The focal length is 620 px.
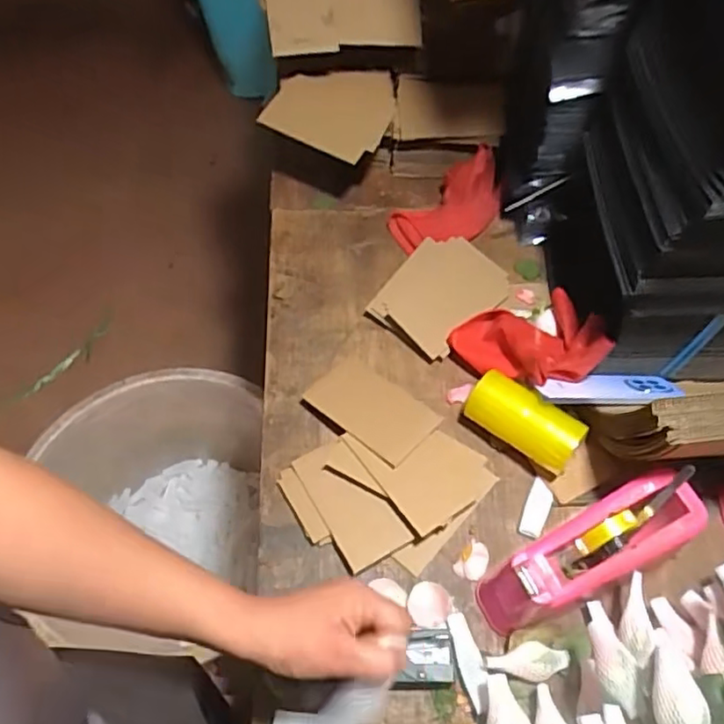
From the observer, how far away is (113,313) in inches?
98.63

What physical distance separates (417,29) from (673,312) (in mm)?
517

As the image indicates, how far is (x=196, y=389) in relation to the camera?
1240mm

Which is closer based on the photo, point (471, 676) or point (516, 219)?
point (471, 676)

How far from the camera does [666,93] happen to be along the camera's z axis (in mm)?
544

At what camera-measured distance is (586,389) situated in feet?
2.18

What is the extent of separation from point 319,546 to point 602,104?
52.9 centimetres

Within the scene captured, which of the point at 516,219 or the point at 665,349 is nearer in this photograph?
the point at 665,349

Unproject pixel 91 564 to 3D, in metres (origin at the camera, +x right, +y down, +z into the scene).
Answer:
(-0.172, 0.131, 0.396)

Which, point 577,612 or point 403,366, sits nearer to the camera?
point 577,612

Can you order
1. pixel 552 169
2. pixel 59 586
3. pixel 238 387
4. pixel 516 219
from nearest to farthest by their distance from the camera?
pixel 59 586 → pixel 552 169 → pixel 516 219 → pixel 238 387

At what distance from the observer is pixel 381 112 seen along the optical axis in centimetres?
82.1

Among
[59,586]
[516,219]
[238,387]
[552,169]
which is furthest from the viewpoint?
[238,387]

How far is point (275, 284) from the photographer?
79.8 cm

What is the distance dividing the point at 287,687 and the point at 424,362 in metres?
0.38

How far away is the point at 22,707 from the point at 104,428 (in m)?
1.15

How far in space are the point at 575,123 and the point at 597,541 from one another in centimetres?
42.5

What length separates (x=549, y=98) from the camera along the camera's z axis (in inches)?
25.03

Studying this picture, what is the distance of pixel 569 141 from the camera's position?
67.3 cm

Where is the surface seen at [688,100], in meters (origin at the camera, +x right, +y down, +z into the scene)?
(0.273, -0.214, 0.523)

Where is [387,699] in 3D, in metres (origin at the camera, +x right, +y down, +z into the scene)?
(0.024, 0.309, 0.533)

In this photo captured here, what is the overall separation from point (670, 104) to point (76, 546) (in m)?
0.58

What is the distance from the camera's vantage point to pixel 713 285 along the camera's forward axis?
0.53 metres
